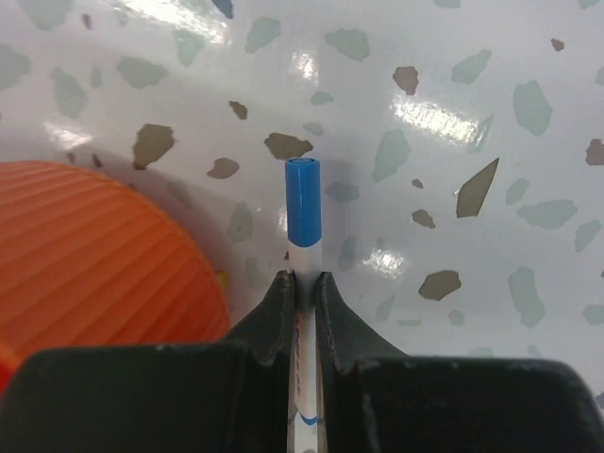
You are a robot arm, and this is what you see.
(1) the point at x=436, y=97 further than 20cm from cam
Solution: no
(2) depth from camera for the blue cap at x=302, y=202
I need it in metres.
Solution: Roughly 0.129m.
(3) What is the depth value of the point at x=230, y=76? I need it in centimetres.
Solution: I'd estimate 14.4cm.
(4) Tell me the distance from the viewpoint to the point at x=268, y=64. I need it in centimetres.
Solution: 14.1cm or so.
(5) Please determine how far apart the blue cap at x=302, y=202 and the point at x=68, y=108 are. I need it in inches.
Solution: The distance is about 4.4in.
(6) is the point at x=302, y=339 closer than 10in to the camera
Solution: yes
